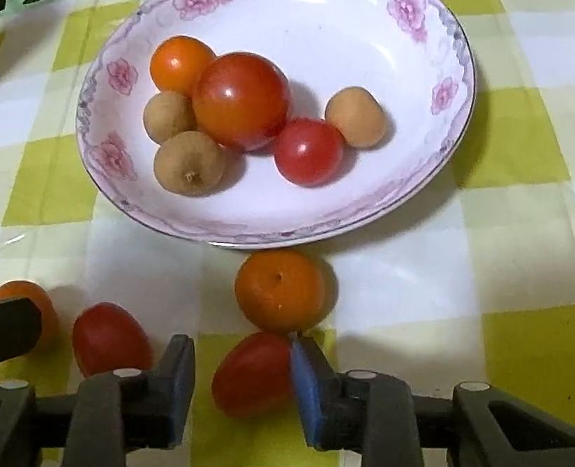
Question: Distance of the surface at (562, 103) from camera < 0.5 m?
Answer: Yes.

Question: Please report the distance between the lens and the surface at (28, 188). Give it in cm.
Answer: 25.4 cm or so.

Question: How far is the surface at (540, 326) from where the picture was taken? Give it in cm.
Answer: Maybe 18.6 cm.

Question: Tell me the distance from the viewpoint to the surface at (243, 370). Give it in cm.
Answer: The depth is 17.6 cm.

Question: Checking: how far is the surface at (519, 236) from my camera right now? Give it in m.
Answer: The surface at (519, 236) sits about 0.204 m away.

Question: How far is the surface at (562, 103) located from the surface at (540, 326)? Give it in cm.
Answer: Estimated: 11.8 cm.

